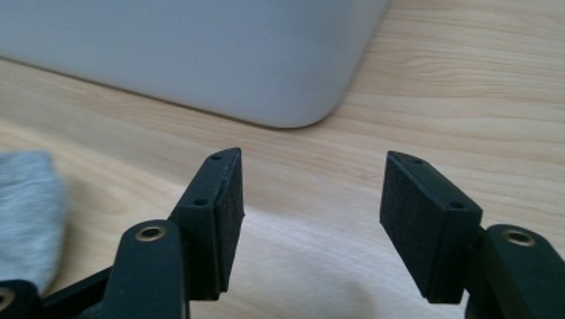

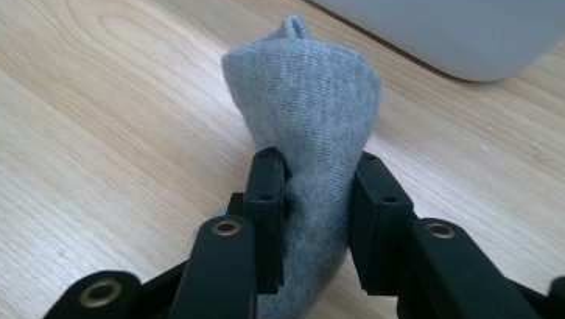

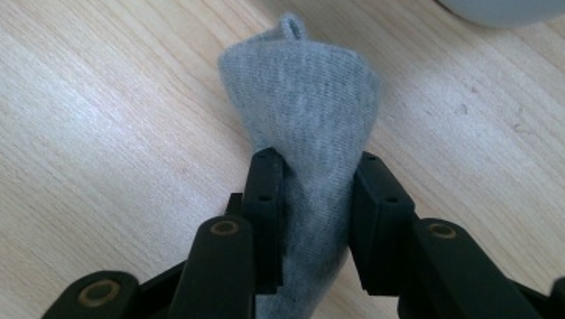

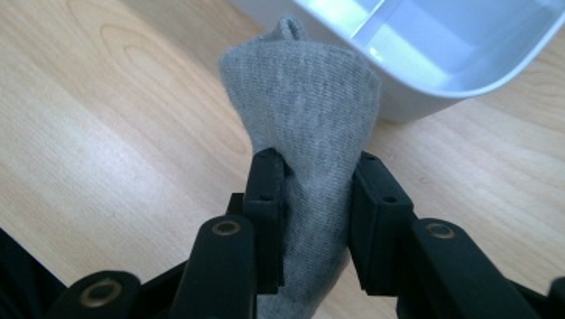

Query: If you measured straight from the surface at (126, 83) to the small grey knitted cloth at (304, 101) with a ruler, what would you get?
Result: They're about 181 mm apart.
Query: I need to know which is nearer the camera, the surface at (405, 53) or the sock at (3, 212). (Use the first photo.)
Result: Pretty sure it's the sock at (3, 212).
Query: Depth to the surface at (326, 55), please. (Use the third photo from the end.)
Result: 73 mm, roughly.
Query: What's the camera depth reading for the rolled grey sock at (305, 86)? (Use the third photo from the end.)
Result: 73 mm.
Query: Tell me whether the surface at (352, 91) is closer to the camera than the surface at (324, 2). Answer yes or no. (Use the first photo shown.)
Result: No.
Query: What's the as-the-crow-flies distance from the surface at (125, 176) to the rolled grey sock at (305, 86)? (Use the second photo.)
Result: That's roughly 90 mm.
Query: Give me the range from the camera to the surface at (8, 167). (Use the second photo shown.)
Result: Its depth is about 130 mm.
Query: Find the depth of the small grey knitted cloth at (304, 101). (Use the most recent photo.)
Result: It's roughly 73 mm from the lens.
